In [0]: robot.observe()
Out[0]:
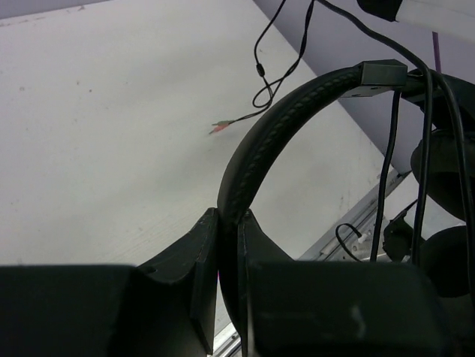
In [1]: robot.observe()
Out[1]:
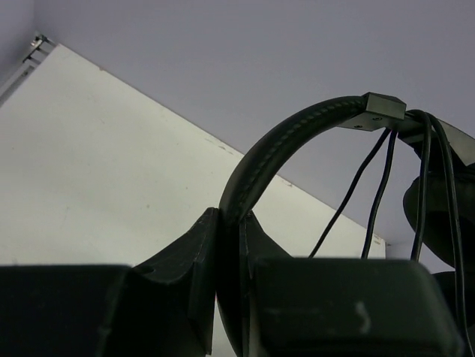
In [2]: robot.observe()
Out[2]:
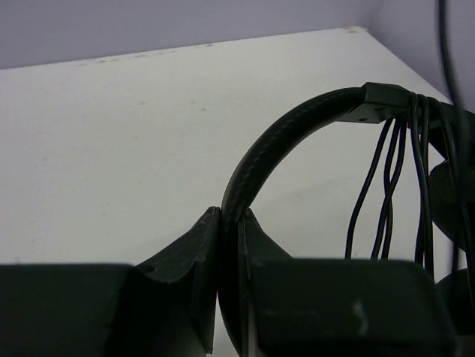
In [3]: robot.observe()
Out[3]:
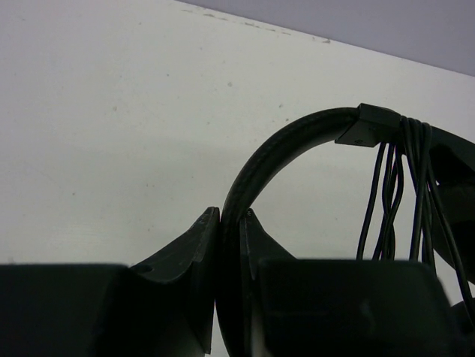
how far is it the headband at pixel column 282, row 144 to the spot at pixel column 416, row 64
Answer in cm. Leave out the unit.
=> 63
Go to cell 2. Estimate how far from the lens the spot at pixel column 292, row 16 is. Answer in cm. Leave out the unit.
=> 70
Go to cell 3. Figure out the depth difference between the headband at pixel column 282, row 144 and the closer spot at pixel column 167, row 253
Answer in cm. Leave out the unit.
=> 5
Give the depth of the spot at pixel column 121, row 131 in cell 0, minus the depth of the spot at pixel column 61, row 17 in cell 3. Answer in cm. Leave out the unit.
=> 10
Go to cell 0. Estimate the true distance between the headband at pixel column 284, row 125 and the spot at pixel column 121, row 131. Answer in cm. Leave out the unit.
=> 50
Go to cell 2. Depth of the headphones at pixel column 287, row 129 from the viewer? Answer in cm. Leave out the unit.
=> 13
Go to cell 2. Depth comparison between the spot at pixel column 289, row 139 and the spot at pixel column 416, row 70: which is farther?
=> spot at pixel column 416, row 70
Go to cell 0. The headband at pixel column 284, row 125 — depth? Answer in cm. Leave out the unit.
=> 11
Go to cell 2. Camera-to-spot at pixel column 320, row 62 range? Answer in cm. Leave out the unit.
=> 66
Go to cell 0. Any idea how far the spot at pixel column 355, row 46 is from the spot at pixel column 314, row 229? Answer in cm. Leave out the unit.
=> 47
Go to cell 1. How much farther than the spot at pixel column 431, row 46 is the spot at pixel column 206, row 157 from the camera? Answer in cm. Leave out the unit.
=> 26
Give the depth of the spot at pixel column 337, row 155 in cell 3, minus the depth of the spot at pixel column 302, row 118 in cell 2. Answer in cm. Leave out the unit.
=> 34
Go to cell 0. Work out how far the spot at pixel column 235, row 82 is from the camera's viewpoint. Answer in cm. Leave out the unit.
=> 68
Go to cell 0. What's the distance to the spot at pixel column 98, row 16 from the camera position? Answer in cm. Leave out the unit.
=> 63
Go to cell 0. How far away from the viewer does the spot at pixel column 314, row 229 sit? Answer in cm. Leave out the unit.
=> 60
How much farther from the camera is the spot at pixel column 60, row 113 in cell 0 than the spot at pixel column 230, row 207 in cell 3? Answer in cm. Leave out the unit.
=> 40
